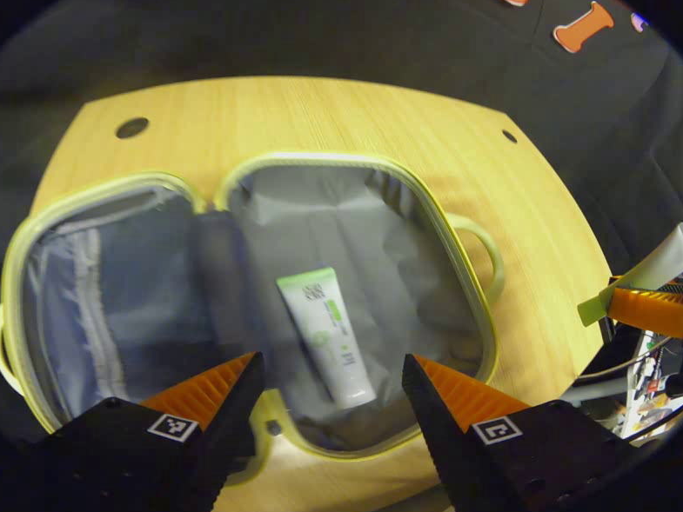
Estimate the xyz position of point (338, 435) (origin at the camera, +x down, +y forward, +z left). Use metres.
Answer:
(0.193, 0.212, 0.001)

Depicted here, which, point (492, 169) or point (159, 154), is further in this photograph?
point (492, 169)

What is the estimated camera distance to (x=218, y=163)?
309mm

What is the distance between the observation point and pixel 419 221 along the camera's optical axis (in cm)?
29.4

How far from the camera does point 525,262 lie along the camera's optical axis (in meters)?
0.411

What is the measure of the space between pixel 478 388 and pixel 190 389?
13.0cm

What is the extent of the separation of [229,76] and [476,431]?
57.6cm

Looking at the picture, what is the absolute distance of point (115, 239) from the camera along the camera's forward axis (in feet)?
0.670

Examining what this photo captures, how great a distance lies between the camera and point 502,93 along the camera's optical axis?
537 millimetres

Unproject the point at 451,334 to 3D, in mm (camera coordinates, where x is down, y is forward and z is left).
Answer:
(94, 265, -115)

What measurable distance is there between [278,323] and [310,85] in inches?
18.40

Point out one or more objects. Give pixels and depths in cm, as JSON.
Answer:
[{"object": "small pale-green suitcase", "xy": [450, 249], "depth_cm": 26.7}]

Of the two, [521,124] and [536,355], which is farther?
[521,124]

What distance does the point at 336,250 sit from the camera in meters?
0.306

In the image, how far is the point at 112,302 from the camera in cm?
18.9

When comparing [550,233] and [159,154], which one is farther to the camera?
[550,233]

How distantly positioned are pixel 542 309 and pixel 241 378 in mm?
473

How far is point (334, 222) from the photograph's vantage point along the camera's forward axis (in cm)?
32.1
